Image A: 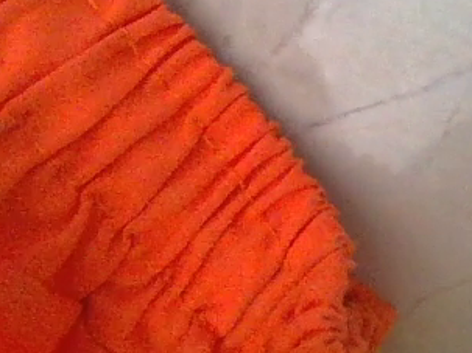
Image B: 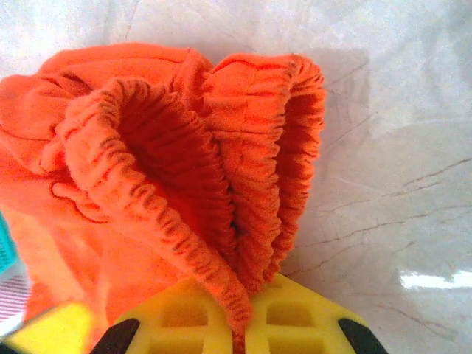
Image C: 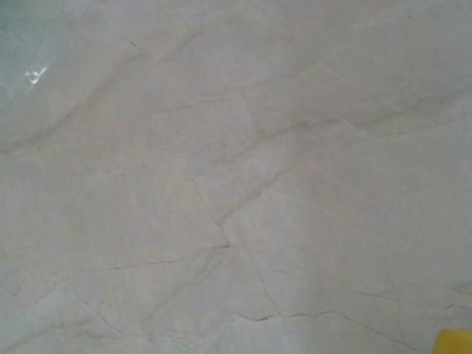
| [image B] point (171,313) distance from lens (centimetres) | 6.8 |
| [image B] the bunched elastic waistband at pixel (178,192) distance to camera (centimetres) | 8.6 |
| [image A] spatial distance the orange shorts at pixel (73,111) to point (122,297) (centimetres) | 3.0 |
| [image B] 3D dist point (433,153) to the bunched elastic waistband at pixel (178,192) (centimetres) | 6.8 |
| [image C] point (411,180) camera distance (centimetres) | 29.4 |
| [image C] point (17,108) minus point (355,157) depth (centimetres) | 14.6 |
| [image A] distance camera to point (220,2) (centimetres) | 9.1 |
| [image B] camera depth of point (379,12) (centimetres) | 6.8 |
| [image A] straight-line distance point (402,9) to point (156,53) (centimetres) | 3.7 |
